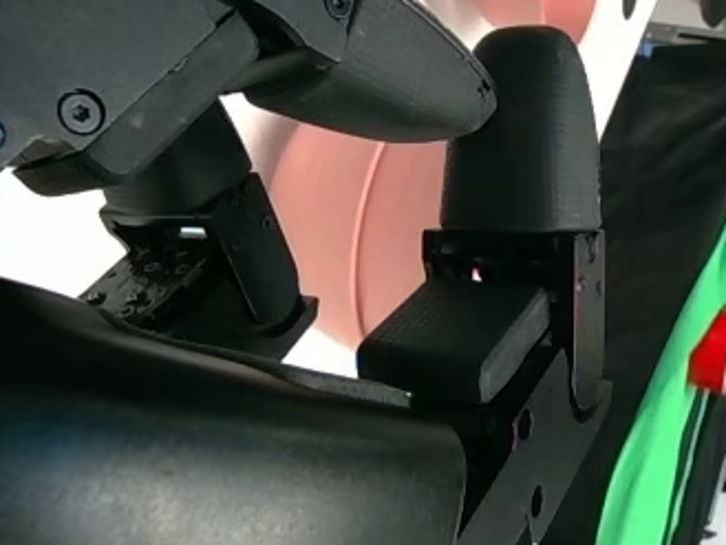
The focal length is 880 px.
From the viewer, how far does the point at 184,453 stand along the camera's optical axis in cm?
6.8

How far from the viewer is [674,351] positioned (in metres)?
0.907

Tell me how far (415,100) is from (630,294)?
87.7 cm

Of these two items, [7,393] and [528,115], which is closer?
[7,393]

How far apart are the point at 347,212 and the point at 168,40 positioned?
22.4 cm

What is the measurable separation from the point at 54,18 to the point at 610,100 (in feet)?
2.495

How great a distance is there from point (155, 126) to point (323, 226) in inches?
9.19

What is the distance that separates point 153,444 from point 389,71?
0.182ft

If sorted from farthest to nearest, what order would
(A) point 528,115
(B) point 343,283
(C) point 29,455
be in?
(B) point 343,283 > (A) point 528,115 > (C) point 29,455

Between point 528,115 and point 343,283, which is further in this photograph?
point 343,283

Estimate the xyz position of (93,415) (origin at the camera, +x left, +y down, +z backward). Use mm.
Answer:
(19, 10, -65)

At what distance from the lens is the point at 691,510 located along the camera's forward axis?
1.299 metres

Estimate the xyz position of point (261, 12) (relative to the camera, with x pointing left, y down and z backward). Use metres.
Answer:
(0.010, -0.027, -0.091)

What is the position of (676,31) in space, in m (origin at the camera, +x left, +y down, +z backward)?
(-0.399, -0.307, -1.057)

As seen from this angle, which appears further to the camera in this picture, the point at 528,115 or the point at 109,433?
the point at 528,115

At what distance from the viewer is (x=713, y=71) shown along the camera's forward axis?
1.017 meters

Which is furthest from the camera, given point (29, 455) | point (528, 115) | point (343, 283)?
point (343, 283)

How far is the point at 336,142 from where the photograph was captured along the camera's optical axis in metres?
0.319

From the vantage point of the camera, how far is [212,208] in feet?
0.417

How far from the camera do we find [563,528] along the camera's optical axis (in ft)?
2.843

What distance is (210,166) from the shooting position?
0.412 feet

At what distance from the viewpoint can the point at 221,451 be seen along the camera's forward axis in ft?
0.231
